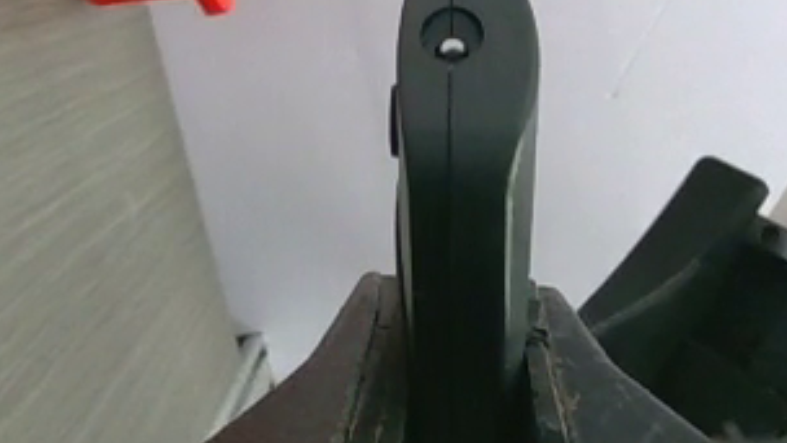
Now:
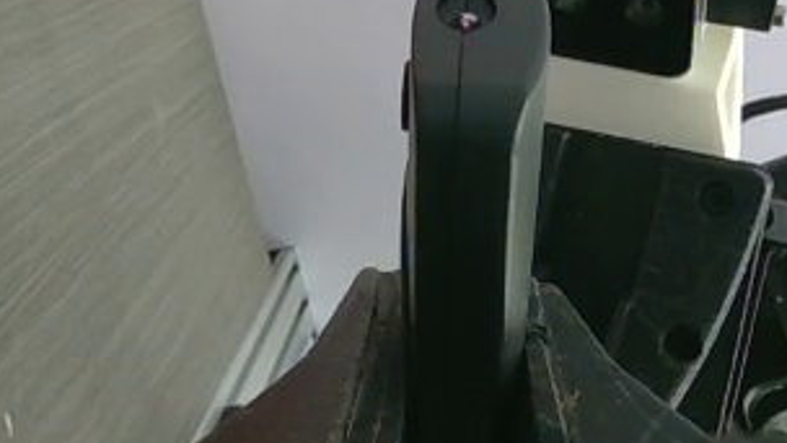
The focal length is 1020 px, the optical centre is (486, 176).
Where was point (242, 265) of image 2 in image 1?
[210, 352]
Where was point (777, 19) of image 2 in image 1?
moved
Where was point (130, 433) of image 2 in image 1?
out of view
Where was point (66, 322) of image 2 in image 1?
[41, 410]
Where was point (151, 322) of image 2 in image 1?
[123, 409]
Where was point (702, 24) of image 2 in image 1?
moved
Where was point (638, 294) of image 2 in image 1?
moved
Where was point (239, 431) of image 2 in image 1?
on the gripper
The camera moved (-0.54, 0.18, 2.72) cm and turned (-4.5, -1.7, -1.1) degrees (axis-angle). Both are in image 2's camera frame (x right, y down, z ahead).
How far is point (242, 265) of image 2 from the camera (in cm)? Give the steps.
Same point in image 1: (210, 352)
Lens distortion: small
Corrected for the turn = (210, 352) rotated by (4.5, 1.7, 1.1) degrees = (242, 265)
Shift in x = 242 - 242 = 0 px, too small to triangulate
Estimated depth ≈ 65.9 cm
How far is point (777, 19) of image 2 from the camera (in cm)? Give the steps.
Same point in image 1: it moved, so can't triangulate
Estimated depth ≈ 24.9 cm
